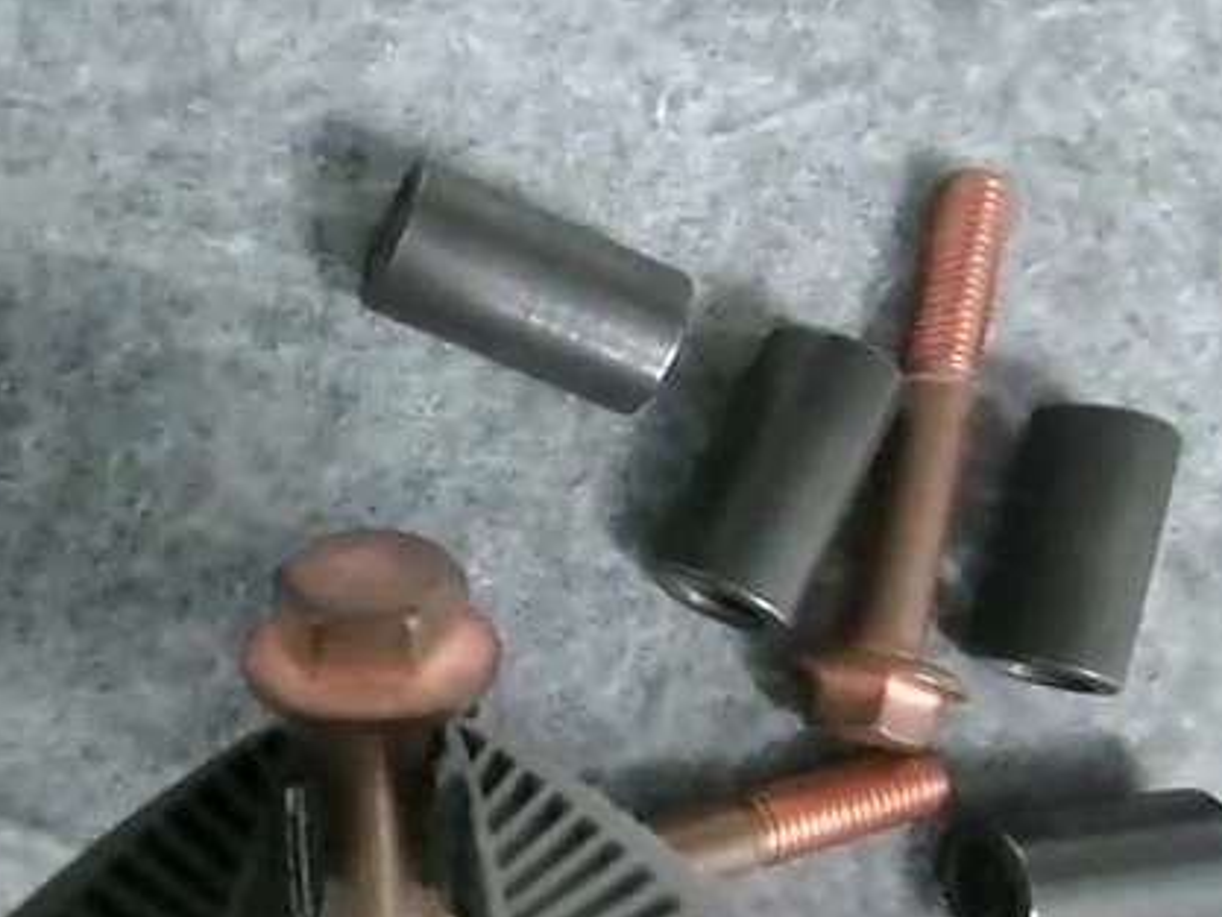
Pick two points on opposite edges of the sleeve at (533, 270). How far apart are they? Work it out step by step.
True size: about 1.8 cm
Endpoints: (496, 363), (557, 214)
Size in the image = sqrt((557 - 496)^2 + (363 - 214)^2) = 161 px
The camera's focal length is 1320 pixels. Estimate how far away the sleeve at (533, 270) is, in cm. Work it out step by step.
Distance from the camera = focal length * true size / size in the image = 1320 * 1.8 / 161 = 14.8 cm
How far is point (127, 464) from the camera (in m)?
0.148
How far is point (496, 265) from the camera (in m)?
0.144
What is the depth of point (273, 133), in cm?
15.4
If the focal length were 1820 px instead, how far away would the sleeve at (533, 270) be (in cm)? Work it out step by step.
Distance from the camera = focal length * true size / size in the image = 1820 * 1.8 / 161 = 20.3 cm
